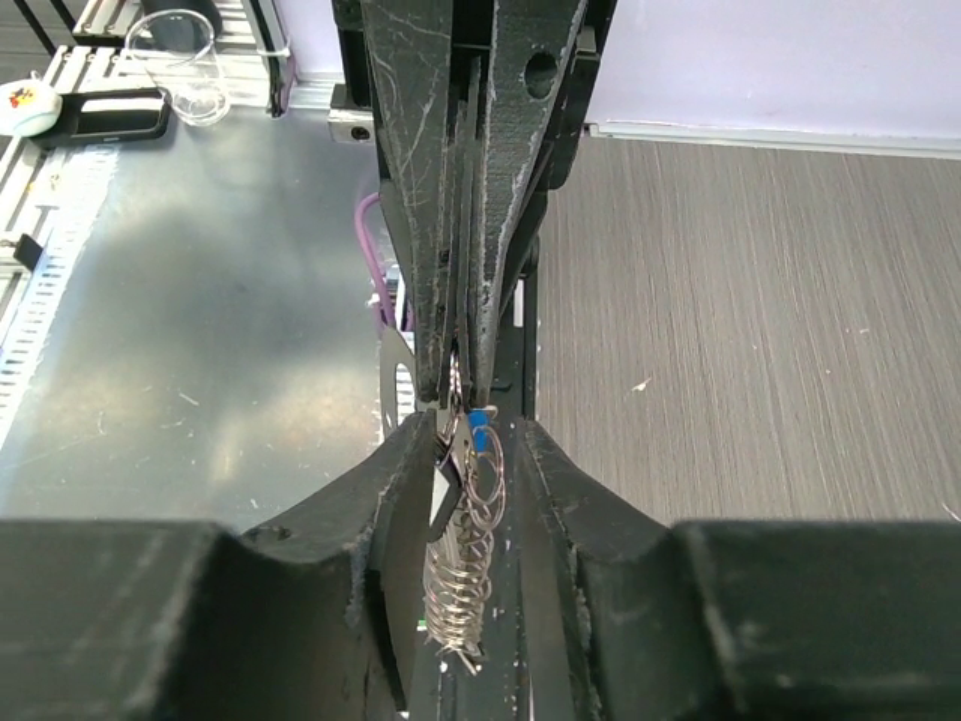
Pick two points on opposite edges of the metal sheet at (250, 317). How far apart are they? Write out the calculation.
Physical span ≈ 31.0 cm
Opposite edges: (61, 309), (373, 323)
Span in pixels = √((373 − 61)² + (323 − 309)²) = 312 px
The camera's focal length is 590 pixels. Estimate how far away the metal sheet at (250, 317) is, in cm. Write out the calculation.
Depth = focal length × physical span ÷ span in pixels = 590 × 31.0 ÷ 312 = 58.6 cm
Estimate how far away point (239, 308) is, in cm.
57.9
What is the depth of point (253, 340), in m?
0.565
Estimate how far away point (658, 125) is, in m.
0.718
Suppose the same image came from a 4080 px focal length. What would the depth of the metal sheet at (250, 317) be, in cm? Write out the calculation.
Depth = focal length × physical span ÷ span in pixels = 4080 × 31.0 ÷ 312 = 405.4 cm
